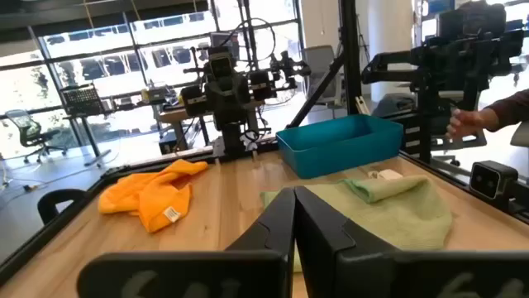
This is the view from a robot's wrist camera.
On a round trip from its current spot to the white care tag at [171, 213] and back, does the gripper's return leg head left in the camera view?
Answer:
No.
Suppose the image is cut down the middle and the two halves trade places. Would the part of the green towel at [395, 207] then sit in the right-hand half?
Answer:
No.
